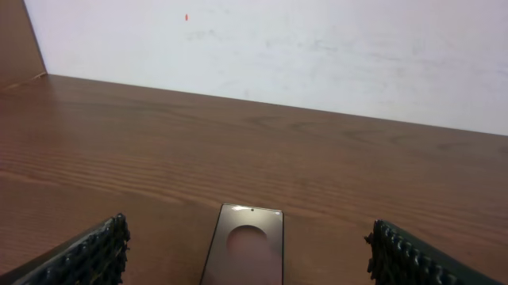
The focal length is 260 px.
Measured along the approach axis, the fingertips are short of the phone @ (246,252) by 124 millimetres.
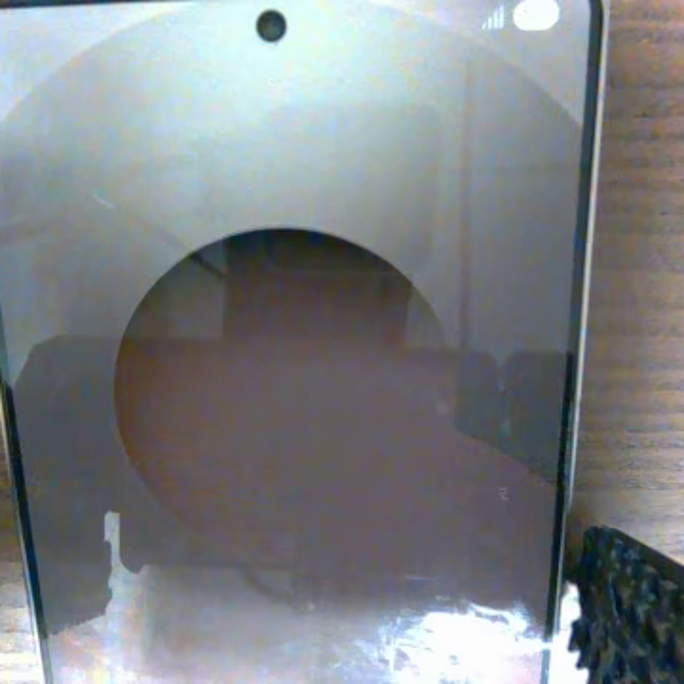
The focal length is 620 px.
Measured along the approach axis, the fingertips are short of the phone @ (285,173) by 6 millimetres.
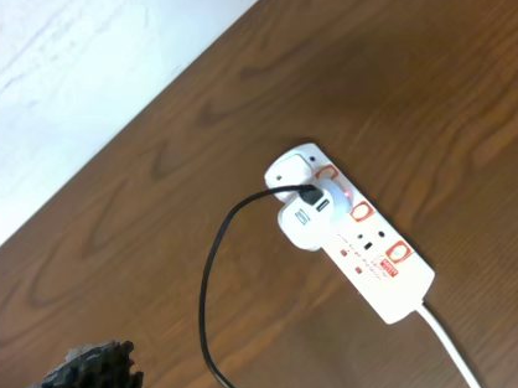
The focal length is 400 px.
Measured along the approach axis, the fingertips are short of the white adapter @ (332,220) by 271 millimetres.
